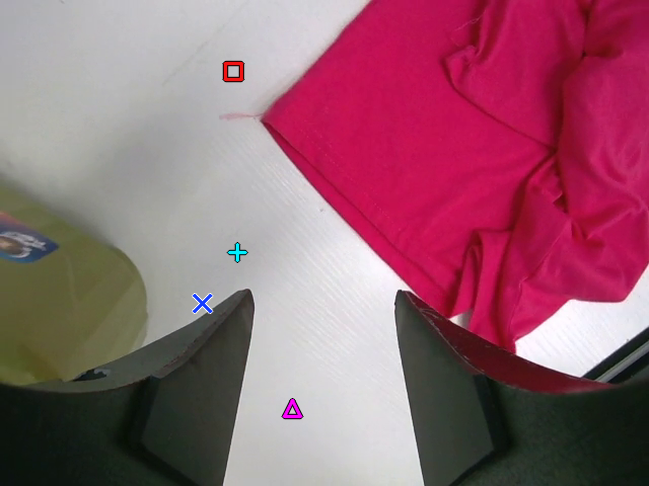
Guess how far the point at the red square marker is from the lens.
Its depth is about 27.1 cm.

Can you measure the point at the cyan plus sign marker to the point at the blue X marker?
It's about 5.2 cm.

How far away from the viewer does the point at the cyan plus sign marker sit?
It's 31.2 cm away.

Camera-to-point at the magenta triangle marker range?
36.4 cm from the camera.

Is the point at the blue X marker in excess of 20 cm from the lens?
Yep

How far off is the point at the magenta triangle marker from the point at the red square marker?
Best guess: 28.6 cm.

